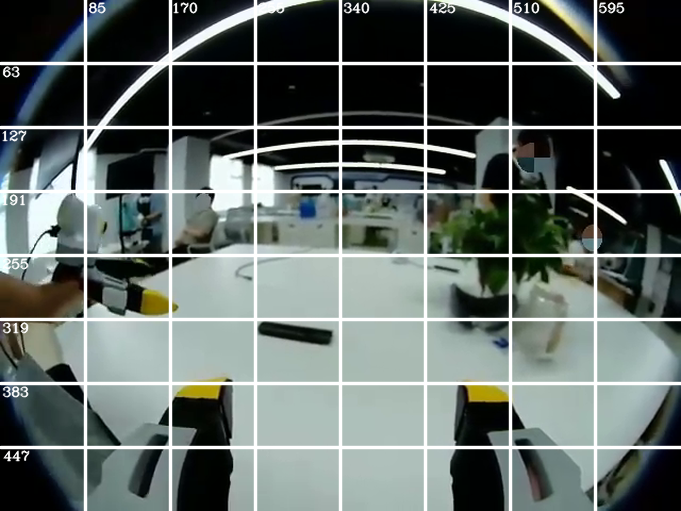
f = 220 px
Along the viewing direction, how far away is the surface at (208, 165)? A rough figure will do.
3.4 meters
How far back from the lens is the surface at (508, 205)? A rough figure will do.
0.4 meters
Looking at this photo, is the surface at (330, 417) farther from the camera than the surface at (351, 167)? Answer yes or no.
no
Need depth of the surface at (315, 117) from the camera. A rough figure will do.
3.1 meters
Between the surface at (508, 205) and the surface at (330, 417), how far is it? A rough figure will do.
0.6 meters
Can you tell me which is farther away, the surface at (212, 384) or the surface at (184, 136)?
the surface at (184, 136)
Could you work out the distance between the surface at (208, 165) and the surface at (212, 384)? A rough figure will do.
4.7 meters
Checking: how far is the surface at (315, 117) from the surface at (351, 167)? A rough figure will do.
2.1 meters
